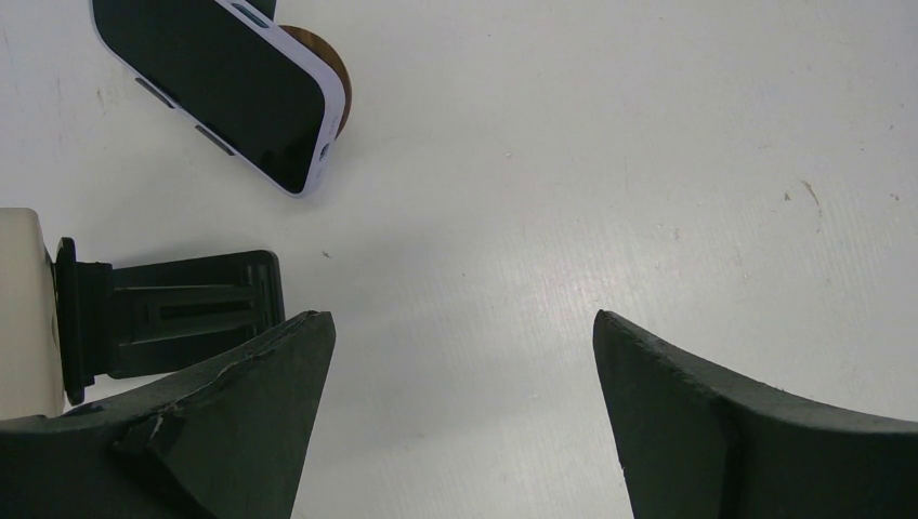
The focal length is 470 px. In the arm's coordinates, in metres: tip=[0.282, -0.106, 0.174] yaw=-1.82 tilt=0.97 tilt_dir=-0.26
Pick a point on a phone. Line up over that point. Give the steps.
Phone: pixel (211, 56)
Where the gripper would land: (462, 315)
Offset right in the picture ≈ -0.118 m
Offset up in the picture ≈ 0.122 m
Picture right, in the arm's axes = (cos(yaw), sin(yaw)) = (cos(-1.82), sin(-1.82)) = (-0.247, -0.969)
Picture up, in the arm's axes = (-sin(yaw), cos(yaw)) = (0.969, -0.247)
Move = offset right × picture right + offset up × picture up = -0.118 × (-0.247, -0.969) + 0.122 × (0.969, -0.247) = (0.147, 0.084) m
Goal = tip + move = (0.282, -0.106) + (0.147, 0.084) = (0.429, -0.022) m
Length of the move = √(0.147² + 0.084²) = 0.169 m
Lined up already (within 0.02 m)? 0.169 ≥ 0.02, so no
